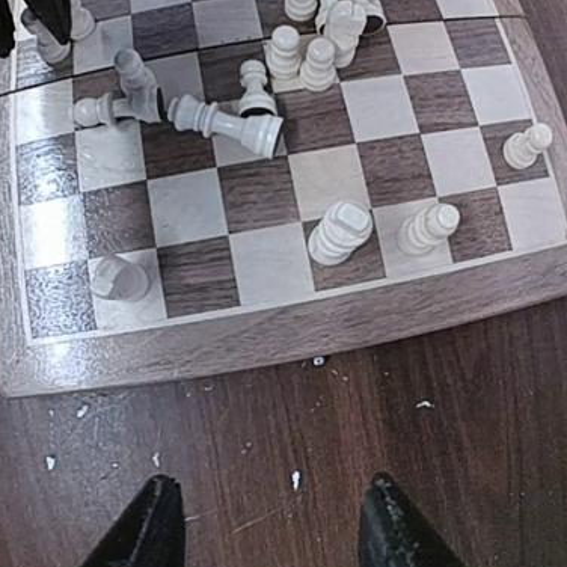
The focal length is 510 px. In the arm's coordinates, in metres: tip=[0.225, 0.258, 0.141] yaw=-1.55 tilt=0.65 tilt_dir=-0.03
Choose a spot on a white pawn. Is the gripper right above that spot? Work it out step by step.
White pawn: at (522, 148)
Where the gripper would land: (260, 415)
Error right in the image ≈ 0.118 m
Error up in the image ≈ 0.112 m
Image right, in the arm's axes = (cos(yaw), sin(yaw)) = (cos(-1.55), sin(-1.55)) = (0.021, -1.000)
Image up, in the arm's axes = (-sin(yaw), cos(yaw)) = (1.000, 0.021)
Move = error right * image right + error up * image up = 0.118 * (0.021, -1.000) + 0.112 * (1.000, 0.021) = (0.114, -0.116) m
Target = tip + move = (0.225, 0.258) + (0.114, -0.116) = (0.339, 0.142) m
Distance to move = sqrt(0.114^2 + (-0.116)^2) = 0.163 m
Lined up (within 0.02 m)? 0.163 >= 0.02, so no
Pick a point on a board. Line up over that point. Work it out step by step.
Board: at (409, 130)
Where the gripper would land: (260, 415)
Error right in the image ≈ 0.069 m
Error up in the image ≈ 0.124 m
Image right, in the arm's axes = (cos(yaw), sin(yaw)) = (cos(-1.55), sin(-1.55)) = (0.021, -1.000)
Image up, in the arm's axes = (-sin(yaw), cos(yaw)) = (1.000, 0.021)
Move = error right * image right + error up * image up = 0.069 * (0.021, -1.000) + 0.124 * (1.000, 0.021) = (0.125, -0.066) m
Target = tip + move = (0.225, 0.258) + (0.125, -0.066) = (0.350, 0.192) m
Distance to move = sqrt(0.125^2 + (-0.066)^2) = 0.141 m
Lined up before moving (within 0.02 m)? 0.141 >= 0.02, so no
